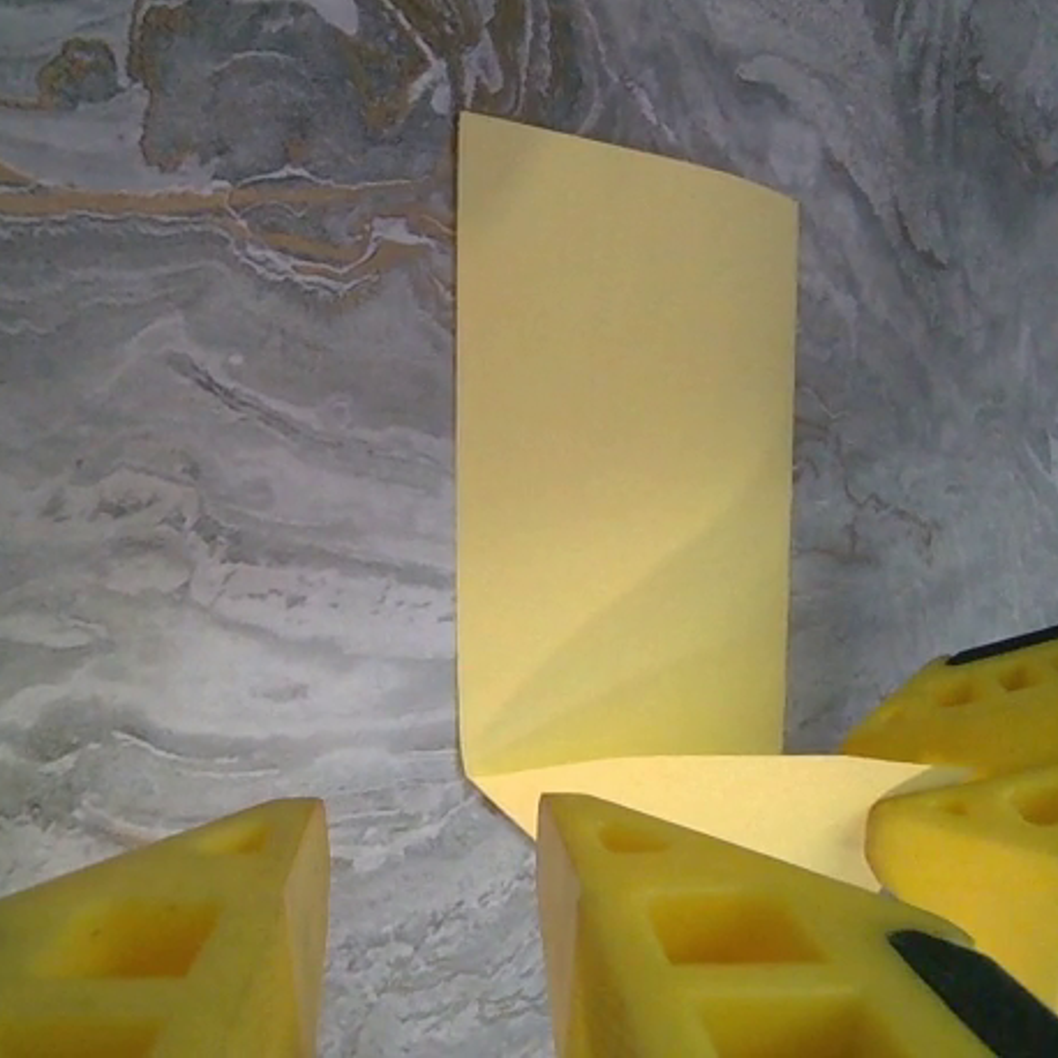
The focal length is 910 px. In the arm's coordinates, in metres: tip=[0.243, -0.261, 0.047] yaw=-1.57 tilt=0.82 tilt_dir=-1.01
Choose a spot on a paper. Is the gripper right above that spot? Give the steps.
Paper: at (622, 273)
Where the gripper would land: (252, 765)
Error right in the image ≈ 0.075 m
Error up in the image ≈ 0.073 m
Image right, in the arm's axes = (cos(yaw), sin(yaw)) = (cos(-1.57), sin(-1.57)) = (0.001, -1.000)
Image up, in the arm's axes = (-sin(yaw), cos(yaw)) = (1.000, 0.001)
Move = error right · image right + error up · image up = 0.075 · (0.001, -1.000) + 0.073 · (1.000, 0.001) = (0.073, -0.075) m
Goal = tip + move = (0.243, -0.261) + (0.073, -0.075) = (0.316, -0.336) m
Length of the move = √(0.073² + (-0.075)²) = 0.105 m
Lined up (within 0.02 m)? 0.105 ≥ 0.02, so no
